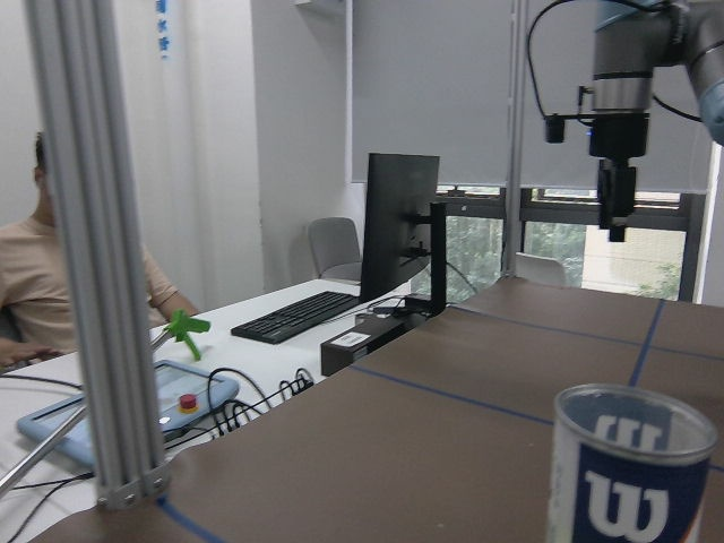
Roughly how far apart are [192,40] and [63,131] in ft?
7.27

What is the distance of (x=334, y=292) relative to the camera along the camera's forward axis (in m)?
1.64

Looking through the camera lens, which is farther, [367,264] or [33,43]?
[367,264]

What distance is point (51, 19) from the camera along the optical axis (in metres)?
0.40

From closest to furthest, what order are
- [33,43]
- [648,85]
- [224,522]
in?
[33,43] < [224,522] < [648,85]

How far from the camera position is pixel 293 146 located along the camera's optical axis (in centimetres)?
251.1

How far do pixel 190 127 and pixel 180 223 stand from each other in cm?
46.5

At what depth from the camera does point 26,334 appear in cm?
151.6

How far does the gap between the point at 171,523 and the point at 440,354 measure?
539 millimetres

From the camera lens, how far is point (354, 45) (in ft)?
9.29

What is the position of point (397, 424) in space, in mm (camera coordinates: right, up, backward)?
(46, -197, -684)

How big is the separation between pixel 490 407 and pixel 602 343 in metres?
0.38

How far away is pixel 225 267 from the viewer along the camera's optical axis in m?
2.54

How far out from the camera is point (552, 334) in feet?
3.38

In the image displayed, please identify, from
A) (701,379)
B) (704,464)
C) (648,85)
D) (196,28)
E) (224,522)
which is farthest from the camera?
(196,28)

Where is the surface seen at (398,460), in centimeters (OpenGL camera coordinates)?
(4.2, -21.5, -60.4)

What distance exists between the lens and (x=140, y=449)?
525 mm

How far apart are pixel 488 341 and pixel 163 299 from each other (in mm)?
1251

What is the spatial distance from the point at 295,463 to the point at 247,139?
197.3 cm

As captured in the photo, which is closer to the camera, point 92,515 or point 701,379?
point 92,515

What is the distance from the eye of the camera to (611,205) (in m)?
0.68

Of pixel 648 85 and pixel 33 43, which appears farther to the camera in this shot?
pixel 648 85

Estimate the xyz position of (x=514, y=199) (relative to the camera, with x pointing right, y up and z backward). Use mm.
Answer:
(417, 203, -1440)
